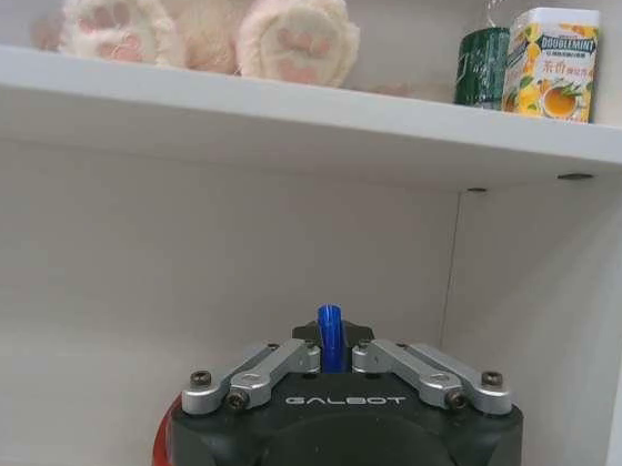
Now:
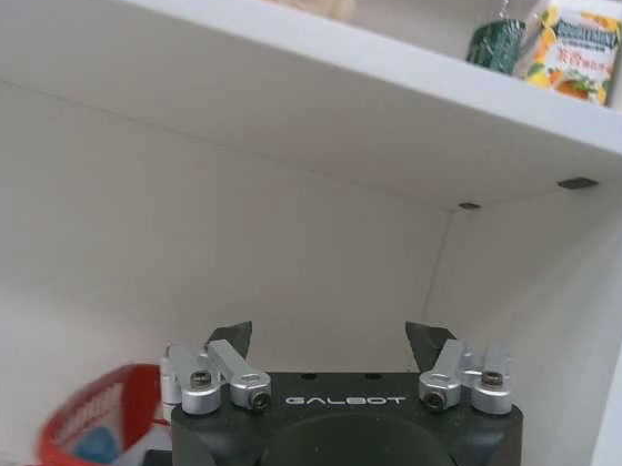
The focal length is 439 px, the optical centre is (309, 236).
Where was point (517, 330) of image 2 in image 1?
[536, 305]
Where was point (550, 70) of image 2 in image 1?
[539, 81]
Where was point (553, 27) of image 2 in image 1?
[537, 41]
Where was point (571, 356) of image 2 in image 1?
[586, 328]
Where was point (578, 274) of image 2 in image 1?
[584, 257]
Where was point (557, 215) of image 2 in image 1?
[559, 203]
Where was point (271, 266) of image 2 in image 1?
[304, 270]
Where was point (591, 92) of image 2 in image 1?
[577, 96]
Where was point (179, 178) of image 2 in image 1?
[207, 204]
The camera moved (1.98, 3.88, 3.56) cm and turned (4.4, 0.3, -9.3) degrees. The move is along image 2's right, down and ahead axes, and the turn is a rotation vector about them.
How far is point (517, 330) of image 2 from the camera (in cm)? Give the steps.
In image 1: (536, 305)
Lens distortion: small
Without the rotation = (536, 305) rotated by (-4.4, -0.3, 9.3) degrees = (520, 376)
Parallax in y = 376 - 330 = 46 px
Pixels from centre = 376 - 236 = 140 px
Depth = (focal length · move down - pixels from centre · move ahead) / parallax = (439 · 3.88 - 140 · 3.56) / 46 = (1703.32 - 498.4) / 46 = 1204.92 / 46 = 26.2 cm
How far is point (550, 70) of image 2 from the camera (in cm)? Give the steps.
In image 1: (539, 81)
Lens distortion: small
Without the rotation = (539, 81) rotated by (-4.4, -0.3, 9.3) degrees = (550, 156)
Parallax in y = 156 - 70 = 86 px
Pixels from centre = 156 - 236 = -80 px
Depth = (focal length · move down - pixels from centre · move ahead) / parallax = (439 · 3.88 - (-80) · 3.56) / 86 = (1703.32 - (-284.8)) / 86 = 1988.12 / 86 = 23.1 cm
